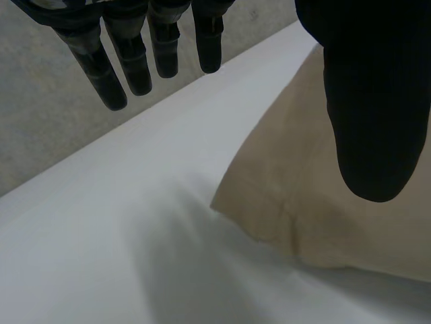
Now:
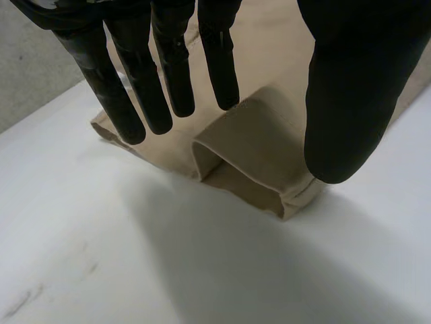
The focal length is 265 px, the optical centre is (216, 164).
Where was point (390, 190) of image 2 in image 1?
out of view
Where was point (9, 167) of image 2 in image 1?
[103, 199]
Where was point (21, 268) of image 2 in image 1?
out of view
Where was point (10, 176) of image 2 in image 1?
[111, 212]
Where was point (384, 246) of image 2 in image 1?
out of view
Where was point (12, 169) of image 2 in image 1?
[110, 203]
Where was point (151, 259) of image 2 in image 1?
out of view
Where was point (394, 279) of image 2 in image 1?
out of view
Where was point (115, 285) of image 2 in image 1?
out of view
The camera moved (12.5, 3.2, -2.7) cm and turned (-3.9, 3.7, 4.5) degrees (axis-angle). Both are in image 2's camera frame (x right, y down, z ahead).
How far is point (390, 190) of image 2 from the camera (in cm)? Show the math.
In image 1: out of view, so can't triangulate
Depth ≈ 12.8 cm
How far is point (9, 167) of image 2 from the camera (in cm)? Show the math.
In image 1: (103, 199)
Lens distortion: small
With the camera's turn undone = (103, 199) rotated by (3.9, -3.7, -4.5) degrees = (86, 191)
Shift in x = 86 - 9 = 77 px
Pixels from centre = 86 - 216 = -130 px
Depth = (focal length × move right - pixels from centre × move ahead) / shift = (265 × 12.5 - (-130) × (-2.7)) / 77 = (3312.5 - 351) / 77 = 2961.5 / 77 = 38.5 cm
